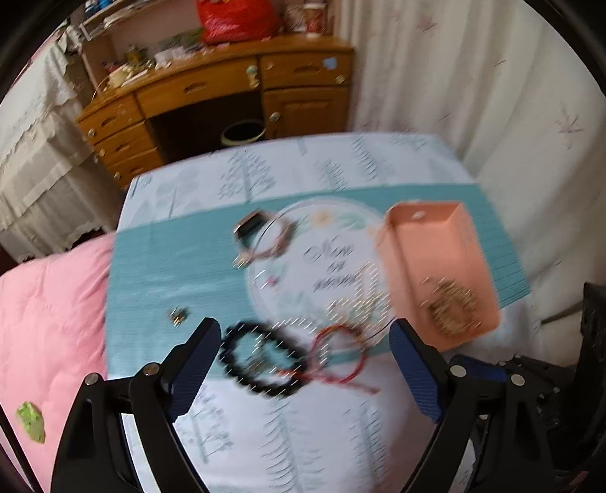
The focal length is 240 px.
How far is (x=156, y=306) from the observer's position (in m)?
0.26

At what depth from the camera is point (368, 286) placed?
27.1 centimetres

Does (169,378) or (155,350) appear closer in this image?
(169,378)

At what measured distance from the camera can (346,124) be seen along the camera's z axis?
93.6 centimetres

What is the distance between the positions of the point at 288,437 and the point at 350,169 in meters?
0.38

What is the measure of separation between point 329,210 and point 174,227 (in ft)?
0.74

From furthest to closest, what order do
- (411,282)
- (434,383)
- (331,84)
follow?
(331,84)
(411,282)
(434,383)

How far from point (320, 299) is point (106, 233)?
1.33 meters

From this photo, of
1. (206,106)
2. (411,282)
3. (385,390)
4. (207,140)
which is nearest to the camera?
(385,390)

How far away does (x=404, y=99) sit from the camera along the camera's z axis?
20.49 inches

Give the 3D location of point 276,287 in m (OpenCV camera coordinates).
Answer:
(-0.031, 0.048, 0.271)

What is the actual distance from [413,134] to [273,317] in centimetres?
45.3

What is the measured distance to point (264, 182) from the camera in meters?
0.35

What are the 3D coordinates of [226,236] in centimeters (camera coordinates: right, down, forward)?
(-10.2, -1.4, 30.5)

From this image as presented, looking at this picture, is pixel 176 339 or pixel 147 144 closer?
pixel 176 339

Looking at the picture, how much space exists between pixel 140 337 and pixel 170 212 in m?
0.19

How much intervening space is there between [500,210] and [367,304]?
0.33 m

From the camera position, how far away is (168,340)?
23.6 cm

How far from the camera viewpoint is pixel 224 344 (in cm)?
23.2

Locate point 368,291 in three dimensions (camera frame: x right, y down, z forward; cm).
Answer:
(7.8, 5.3, 26.7)

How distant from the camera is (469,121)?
364 millimetres

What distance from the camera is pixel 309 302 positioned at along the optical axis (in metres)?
0.26
